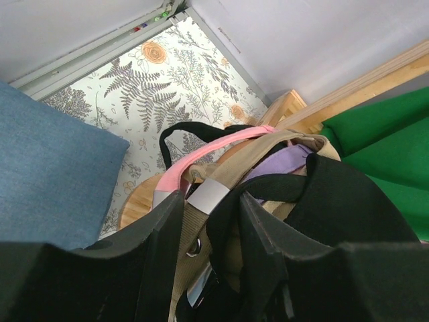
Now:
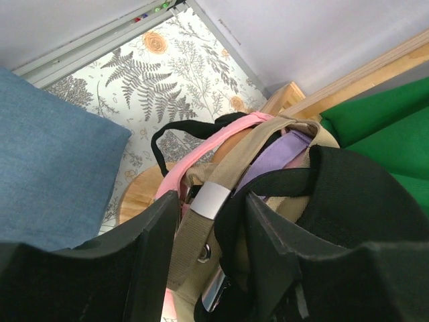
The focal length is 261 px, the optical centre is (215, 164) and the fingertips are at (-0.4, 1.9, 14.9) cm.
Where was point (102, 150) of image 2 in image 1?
[100, 162]
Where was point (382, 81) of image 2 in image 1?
[383, 91]
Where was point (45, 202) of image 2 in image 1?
[41, 216]
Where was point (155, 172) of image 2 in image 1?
[154, 183]
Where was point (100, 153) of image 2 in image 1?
[97, 165]
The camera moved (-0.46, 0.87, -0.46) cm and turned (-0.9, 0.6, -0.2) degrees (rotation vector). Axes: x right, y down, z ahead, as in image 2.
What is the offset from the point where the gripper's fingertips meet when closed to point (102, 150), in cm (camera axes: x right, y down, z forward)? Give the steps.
Same point in image 1: (100, 162)
Lens distortion: small
Without the rotation = (100, 162) rotated by (0.9, -0.6, 0.2) degrees = (97, 157)
Parallax in y = 157 − 150 = 7 px, too small to triangulate
Depth ≈ 31.4 cm
Right of the camera = (x − centre x) × depth / focal length = (102 − 215) × 31.4 / 261 = -13.6 cm
Down from the camera = (y − centre y) × depth / focal length = (150 − 164) × 31.4 / 261 = -1.7 cm
Offset = (right, down, depth) − fingertips = (-13.6, -1.7, 31.4) − (-0.4, 1.9, 14.9) = (-13.2, -3.6, 16.5) cm
Would closing now pinch that exact spot? no
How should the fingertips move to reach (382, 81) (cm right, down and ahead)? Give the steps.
Same point in image 1: (383, 91)
Lens distortion: small
Without the rotation = (383, 91) rotated by (0.9, -0.6, 0.2) degrees = (380, 88)
Parallax in y = 88 − 81 = 7 px, too small to triangulate
Depth ≈ 28.5 cm
Right of the camera ≈ 18.4 cm
Down from the camera ≈ -9.2 cm
Offset = (right, down, depth) − fingertips = (18.4, -9.2, 28.5) − (-0.4, 1.9, 14.9) = (18.8, -11.1, 13.6) cm
Would closing now pinch that exact spot? no
